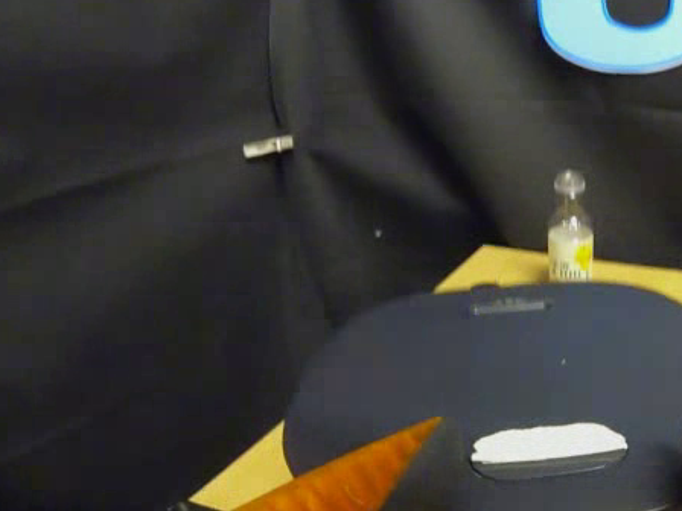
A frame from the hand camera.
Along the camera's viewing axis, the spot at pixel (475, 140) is 744 mm out.
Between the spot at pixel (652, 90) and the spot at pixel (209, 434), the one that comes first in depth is the spot at pixel (652, 90).
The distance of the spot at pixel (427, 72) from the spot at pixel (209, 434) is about 841 mm.
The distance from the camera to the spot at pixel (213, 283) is 877 mm.
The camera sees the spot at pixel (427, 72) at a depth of 746 mm.
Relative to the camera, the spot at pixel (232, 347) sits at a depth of 914 mm.
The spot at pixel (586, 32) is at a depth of 587 mm.
